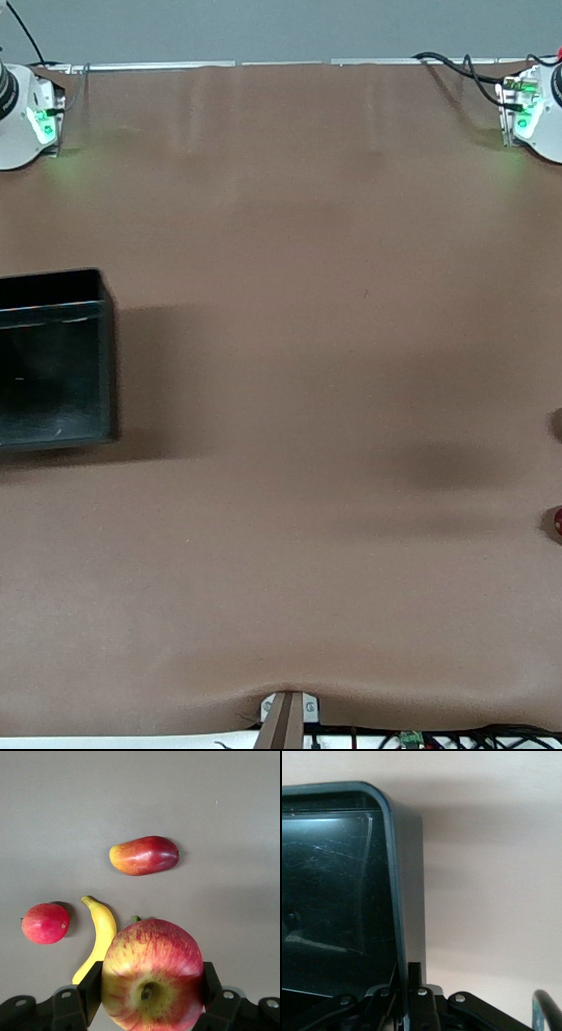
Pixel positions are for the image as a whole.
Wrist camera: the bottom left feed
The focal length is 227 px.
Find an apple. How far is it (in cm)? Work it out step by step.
Pixel: (152, 954)
Edges: (102, 974), (202, 974)
Apparent size = 202 - 102 = 100 px
True size ≈ 6.1 cm
Distance from the camera = focal length * true size / apparent size = 227 * 6.1 / 100 = 13.8 cm
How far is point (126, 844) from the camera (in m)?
0.387
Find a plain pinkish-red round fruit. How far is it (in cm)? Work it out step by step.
Pixel: (45, 922)
Edges: (45, 903), (45, 944)
Apparent size = 944 - 903 = 41 px
True size ≈ 7.5 cm
Distance from the camera = focal length * true size / apparent size = 227 * 7.5 / 41 = 41.5 cm
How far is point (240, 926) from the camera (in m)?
0.445
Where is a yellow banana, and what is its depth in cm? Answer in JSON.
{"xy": [100, 931], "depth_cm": 42.6}
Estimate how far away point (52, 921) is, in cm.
40.1
